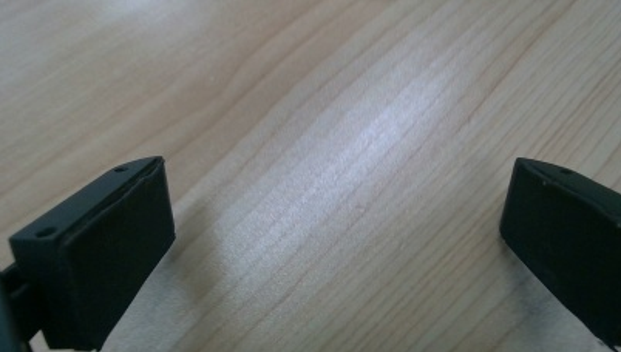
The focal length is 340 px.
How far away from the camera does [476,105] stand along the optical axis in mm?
115

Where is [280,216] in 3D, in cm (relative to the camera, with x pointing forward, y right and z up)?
(10.3, -0.9, -1.2)

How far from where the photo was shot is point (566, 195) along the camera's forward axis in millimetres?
65

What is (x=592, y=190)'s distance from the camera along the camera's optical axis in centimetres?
6.5

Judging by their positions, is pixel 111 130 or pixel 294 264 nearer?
pixel 294 264

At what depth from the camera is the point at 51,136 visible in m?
0.12

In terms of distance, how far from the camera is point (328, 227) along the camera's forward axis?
0.10m

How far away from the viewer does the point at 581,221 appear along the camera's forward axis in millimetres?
63

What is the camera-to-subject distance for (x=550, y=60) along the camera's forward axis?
121 mm

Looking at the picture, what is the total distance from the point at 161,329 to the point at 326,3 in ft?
0.43

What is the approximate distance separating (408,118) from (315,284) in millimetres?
63

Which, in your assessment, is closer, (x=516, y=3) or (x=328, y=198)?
(x=328, y=198)

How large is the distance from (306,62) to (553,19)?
99mm

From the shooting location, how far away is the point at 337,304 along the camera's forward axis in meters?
0.09

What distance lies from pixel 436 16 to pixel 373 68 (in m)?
0.04

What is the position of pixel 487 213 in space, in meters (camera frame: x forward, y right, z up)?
(0.100, 0.053, -0.011)

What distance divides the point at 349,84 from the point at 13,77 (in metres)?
0.13

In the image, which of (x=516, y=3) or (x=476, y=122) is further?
(x=516, y=3)

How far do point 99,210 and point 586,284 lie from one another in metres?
0.09

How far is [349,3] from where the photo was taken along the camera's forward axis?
13.6cm

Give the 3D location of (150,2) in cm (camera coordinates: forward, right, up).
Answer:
(14.1, -6.8, 7.3)
